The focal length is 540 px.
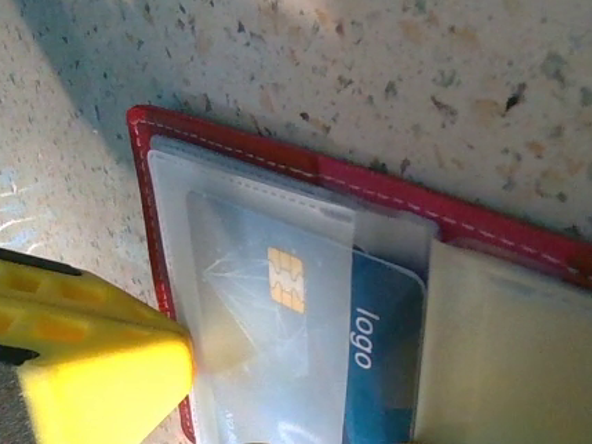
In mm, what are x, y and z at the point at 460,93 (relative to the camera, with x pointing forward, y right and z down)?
(69, 21, -16)

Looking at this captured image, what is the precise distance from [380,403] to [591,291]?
0.042m

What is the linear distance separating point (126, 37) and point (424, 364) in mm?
101

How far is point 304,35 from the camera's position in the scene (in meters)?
0.087

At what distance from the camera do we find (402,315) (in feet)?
0.259

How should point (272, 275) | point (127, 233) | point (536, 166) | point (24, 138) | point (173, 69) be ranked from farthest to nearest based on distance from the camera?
point (24, 138), point (127, 233), point (173, 69), point (272, 275), point (536, 166)

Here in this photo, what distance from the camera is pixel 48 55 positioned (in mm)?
173

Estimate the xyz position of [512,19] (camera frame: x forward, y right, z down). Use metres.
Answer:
(0.061, 0.024, -0.023)

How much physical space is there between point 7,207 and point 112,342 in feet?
0.684

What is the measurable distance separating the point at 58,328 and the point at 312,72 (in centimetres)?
7.5

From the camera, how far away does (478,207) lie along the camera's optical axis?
7.0 cm

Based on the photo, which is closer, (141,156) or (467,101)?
(467,101)

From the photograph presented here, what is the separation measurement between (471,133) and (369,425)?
0.053 m

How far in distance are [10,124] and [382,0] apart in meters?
0.205

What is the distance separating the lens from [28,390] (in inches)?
3.82

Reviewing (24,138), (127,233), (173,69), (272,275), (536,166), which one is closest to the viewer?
(536,166)

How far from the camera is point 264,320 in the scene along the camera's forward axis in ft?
0.346

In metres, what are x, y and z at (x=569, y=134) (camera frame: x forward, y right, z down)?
(0.060, 0.031, -0.010)

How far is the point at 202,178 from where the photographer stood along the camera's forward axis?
0.107 m

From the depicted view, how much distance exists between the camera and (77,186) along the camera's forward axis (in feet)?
0.628

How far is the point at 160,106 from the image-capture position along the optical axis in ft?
0.424

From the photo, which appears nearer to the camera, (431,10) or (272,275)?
(431,10)

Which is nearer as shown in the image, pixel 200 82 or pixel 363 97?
pixel 363 97
